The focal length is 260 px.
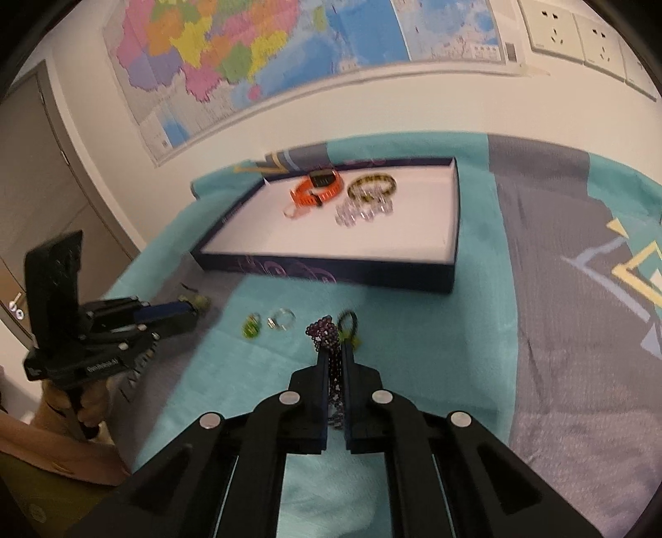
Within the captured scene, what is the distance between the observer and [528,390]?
0.348ft

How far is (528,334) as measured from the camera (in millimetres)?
129

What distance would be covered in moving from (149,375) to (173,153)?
64.0 centimetres

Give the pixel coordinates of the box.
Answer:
(331,269)

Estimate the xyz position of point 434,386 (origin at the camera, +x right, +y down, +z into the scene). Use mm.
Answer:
(60, 59, 133)

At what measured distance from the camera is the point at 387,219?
0.824 feet

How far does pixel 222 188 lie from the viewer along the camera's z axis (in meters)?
0.539

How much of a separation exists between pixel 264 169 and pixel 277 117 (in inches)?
4.54

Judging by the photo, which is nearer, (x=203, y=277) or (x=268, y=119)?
(x=203, y=277)

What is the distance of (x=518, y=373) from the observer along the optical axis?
11.6cm

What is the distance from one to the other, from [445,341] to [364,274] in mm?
77

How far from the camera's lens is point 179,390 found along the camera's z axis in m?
0.184

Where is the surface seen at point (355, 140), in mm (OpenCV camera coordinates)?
(36, -234, 357)

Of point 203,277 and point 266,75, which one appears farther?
point 266,75

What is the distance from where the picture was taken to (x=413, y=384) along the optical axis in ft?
0.454

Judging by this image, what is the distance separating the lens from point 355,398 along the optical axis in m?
0.080

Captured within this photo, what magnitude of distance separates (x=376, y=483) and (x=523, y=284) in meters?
0.168

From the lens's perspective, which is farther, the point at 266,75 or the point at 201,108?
the point at 201,108
